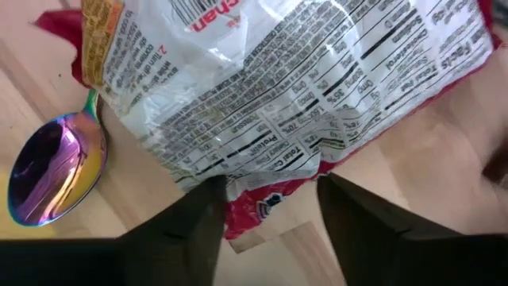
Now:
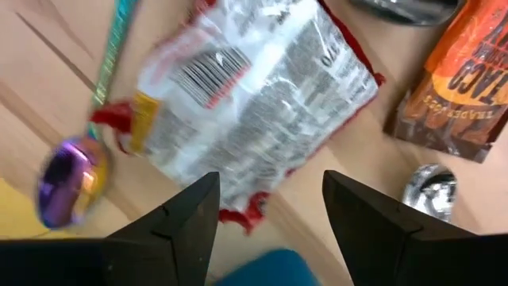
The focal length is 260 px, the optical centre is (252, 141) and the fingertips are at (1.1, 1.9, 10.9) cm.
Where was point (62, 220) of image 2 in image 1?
[38, 216]
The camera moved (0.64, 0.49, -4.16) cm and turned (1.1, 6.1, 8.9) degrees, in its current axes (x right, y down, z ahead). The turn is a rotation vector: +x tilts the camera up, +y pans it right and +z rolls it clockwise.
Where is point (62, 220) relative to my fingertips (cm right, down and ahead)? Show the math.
Same point in image 1: (38, 216)
Lens distortion: small
Corrected for the turn = (38, 216) rotated by (-1.1, -6.1, -8.9) degrees = (2, 267)
Shift in x = 2 - 62 = -60 px
Pixels from centre = 2 - 252 = -250 px
Depth = (focal length * move right - pixels from centre * move ahead) / shift = (260 * 0.64 - (-250) * (-4.16)) / (-60) = (166.4 - 1040) / (-60) = -873.6 / (-60) = 14.6 cm
Right of the camera: about -10.9 cm
Down from the camera: about 4.5 cm
Offset = (right, down, depth) - fingertips = (-10.9, 4.5, 14.6) - (1.1, 1.9, 10.9) = (-12.0, 2.6, 3.7) cm
Between the fingers? no
